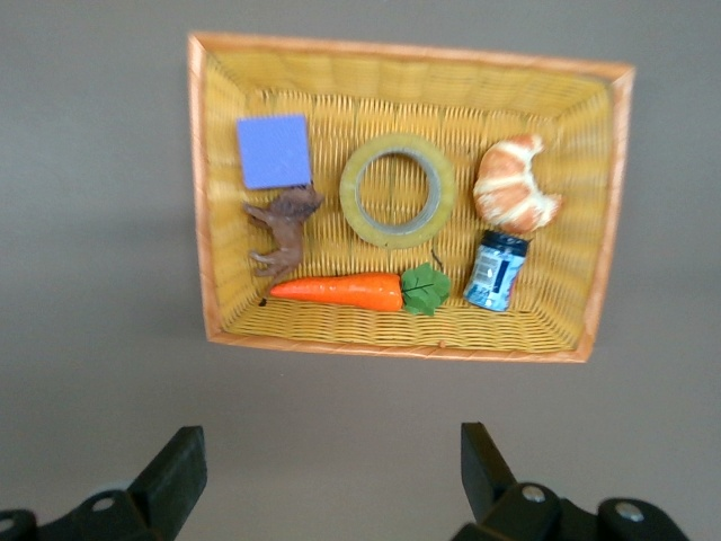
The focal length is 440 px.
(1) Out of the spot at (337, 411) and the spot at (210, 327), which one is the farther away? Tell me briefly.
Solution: The spot at (337, 411) sits farther back.
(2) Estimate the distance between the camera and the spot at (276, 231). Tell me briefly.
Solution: Depth: 43.8 centimetres.
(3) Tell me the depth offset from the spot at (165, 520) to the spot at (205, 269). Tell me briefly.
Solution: I'd say 28.8 centimetres.
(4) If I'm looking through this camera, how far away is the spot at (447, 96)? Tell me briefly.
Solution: About 42.3 centimetres.
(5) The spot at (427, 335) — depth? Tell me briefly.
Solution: Looks like 45.9 centimetres.
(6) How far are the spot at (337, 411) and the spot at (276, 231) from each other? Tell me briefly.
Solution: About 22.7 centimetres, straight-line.
